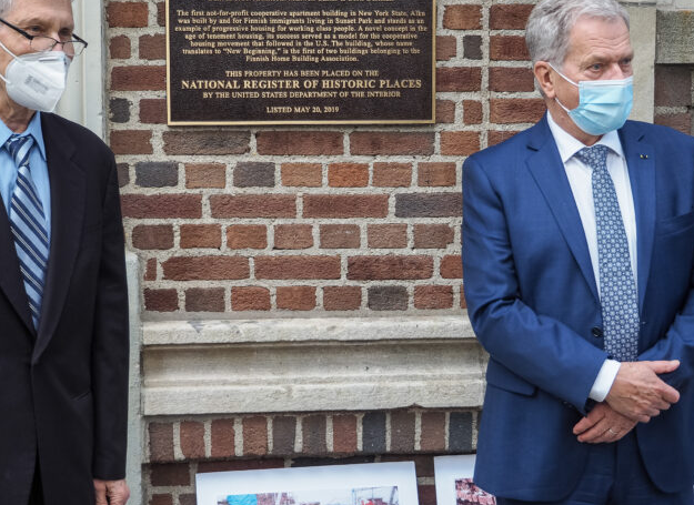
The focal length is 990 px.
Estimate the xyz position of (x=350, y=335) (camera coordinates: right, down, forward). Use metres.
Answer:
(0.01, 0.27, 3.23)

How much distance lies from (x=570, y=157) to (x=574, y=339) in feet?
1.48

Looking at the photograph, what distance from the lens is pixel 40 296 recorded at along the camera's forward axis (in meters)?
2.02

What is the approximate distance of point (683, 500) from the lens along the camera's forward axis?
7.58 feet

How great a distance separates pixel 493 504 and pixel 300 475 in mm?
645

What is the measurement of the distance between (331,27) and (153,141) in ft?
2.25

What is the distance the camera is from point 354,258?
10.8ft

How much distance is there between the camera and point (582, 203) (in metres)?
2.30

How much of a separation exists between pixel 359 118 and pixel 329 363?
0.82m

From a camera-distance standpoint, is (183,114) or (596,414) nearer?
(596,414)

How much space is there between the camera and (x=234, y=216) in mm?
3242

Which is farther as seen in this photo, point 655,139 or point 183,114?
point 183,114

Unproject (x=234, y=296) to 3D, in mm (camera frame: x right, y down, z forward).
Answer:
(-370, 147, 3262)

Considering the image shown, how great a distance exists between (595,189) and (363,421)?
1321 millimetres

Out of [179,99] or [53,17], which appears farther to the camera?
[179,99]

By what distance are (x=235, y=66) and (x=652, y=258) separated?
1.54m

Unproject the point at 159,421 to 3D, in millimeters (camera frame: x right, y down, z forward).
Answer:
(-610, 549, 3216)

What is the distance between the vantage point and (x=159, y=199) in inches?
127

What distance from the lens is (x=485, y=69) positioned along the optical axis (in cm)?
326

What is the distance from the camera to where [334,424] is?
3.26 meters

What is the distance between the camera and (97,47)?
10.2 feet
